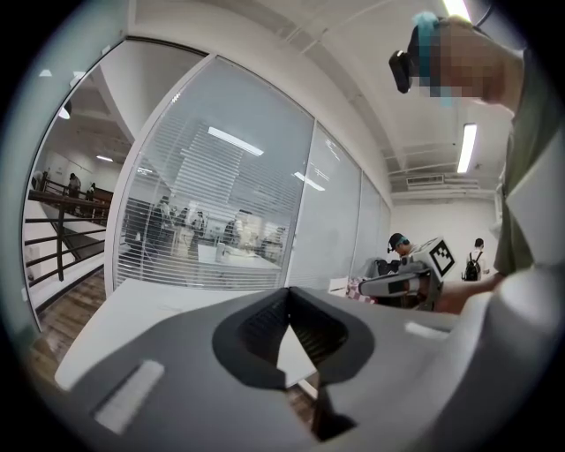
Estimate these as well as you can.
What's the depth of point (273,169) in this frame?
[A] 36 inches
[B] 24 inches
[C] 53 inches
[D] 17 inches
[A]
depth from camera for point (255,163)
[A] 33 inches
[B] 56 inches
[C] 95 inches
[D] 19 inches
[A]
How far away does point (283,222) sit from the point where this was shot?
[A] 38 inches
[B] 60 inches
[A]
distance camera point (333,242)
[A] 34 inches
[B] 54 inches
[B]
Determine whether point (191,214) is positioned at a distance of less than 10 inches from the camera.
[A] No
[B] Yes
[A]
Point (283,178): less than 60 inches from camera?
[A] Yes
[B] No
[A]
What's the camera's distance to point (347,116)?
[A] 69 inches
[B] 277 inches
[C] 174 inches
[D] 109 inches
[A]
